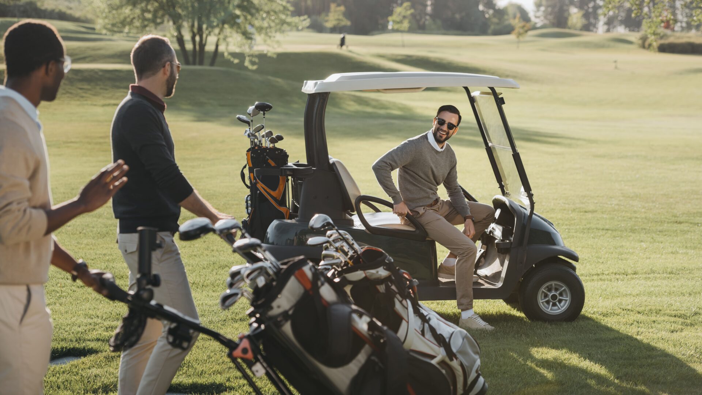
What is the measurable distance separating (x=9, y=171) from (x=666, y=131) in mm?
27353

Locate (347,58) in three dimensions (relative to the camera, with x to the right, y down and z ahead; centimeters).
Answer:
(-26, -1045, 4900)

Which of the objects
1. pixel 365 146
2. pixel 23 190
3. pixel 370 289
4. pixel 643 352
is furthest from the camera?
pixel 365 146

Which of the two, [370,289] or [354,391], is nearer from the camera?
[354,391]

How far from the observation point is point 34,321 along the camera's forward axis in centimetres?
228

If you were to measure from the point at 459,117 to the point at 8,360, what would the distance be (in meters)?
3.61

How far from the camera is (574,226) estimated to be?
9.45 m

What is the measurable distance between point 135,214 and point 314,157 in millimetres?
1883

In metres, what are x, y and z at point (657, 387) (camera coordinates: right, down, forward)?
(1.86, 1.16, 3.96)

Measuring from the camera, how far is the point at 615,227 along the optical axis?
373 inches

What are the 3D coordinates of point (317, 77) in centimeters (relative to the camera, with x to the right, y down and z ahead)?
(-227, -812, 4409)

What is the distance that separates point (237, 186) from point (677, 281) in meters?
8.44

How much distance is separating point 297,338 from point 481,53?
65810mm

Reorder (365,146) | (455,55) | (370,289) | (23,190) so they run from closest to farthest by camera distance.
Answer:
(23,190)
(370,289)
(365,146)
(455,55)

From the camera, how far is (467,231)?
17.3ft

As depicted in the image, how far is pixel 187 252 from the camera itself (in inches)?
298

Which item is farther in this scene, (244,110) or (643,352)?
(244,110)

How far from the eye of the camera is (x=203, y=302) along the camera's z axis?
5648 millimetres

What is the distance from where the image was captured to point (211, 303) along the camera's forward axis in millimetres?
5633

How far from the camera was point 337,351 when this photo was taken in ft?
7.82

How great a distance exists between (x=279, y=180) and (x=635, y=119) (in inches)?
1185

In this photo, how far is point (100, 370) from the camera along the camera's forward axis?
13.6ft
